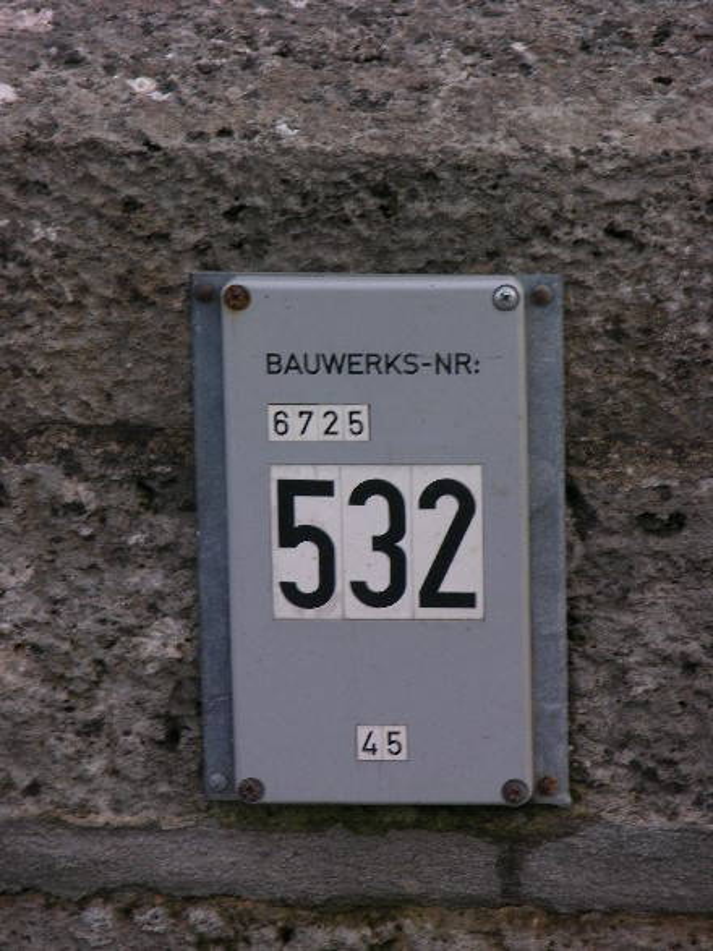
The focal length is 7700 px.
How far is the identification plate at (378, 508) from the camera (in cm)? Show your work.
Endpoints: (378, 275), (378, 803)
Actual size ≈ 19.7 cm
Size in pixels = 803 − 275 = 528 px
Distance from the camera = focal length × actual size ÷ size in pixels = 7700 × 19.7 ÷ 528 = 287.3 cm
